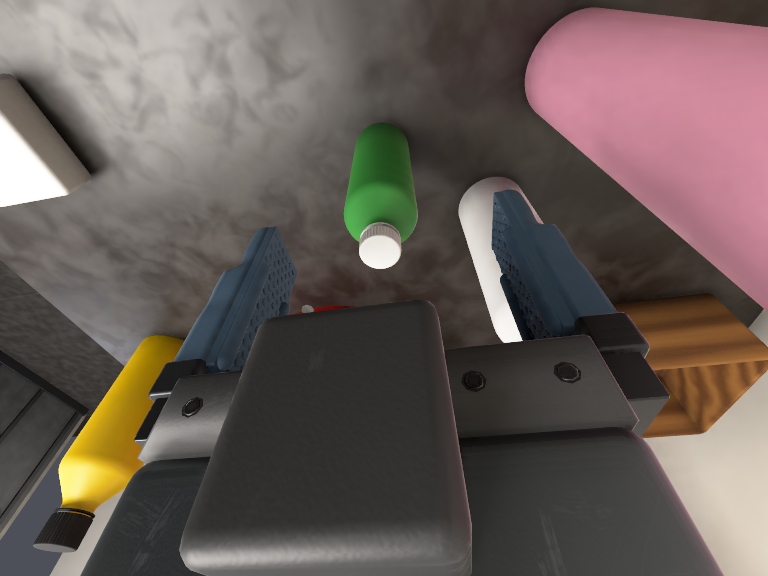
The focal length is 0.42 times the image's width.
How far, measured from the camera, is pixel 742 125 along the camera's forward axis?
10.8 centimetres

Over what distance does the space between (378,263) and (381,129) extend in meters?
0.14

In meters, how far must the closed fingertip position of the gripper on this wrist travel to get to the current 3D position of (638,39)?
0.16

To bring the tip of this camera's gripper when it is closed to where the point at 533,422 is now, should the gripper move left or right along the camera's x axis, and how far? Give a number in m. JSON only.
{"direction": "right", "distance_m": 0.025}

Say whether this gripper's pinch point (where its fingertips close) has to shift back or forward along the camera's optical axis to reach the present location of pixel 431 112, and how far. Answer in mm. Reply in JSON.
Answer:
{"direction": "forward", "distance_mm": 132}

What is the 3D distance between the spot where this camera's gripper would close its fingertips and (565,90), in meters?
0.15

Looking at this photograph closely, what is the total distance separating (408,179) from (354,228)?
51 millimetres

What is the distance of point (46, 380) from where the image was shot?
222.7cm

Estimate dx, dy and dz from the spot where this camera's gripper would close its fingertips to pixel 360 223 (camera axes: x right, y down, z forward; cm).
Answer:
(-1.5, -1.5, 5.1)

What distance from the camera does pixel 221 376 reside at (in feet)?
0.26

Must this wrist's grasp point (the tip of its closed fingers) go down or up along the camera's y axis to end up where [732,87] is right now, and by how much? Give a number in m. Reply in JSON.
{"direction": "up", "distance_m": 0.044}

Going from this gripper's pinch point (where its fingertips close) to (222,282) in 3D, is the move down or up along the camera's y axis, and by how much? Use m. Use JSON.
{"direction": "down", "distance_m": 0.022}

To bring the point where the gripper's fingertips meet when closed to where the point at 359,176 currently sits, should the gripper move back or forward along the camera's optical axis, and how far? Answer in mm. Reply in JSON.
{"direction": "forward", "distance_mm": 63}

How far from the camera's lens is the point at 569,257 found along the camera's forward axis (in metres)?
0.10

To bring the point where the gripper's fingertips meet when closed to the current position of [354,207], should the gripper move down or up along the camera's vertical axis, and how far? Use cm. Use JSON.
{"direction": "up", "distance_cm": 2.5}

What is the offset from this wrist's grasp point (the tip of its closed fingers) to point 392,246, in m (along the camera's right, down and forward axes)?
(0.004, 0.001, 0.031)

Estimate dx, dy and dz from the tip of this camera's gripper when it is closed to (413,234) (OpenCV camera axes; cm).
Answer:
(3.1, -3.4, 21.4)

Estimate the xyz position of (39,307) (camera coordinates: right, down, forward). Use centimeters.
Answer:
(-179.8, 10.2, 177.1)

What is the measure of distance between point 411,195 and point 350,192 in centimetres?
3.8

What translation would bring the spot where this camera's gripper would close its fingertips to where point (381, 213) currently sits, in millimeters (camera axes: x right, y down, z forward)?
(-3, -20, 44)
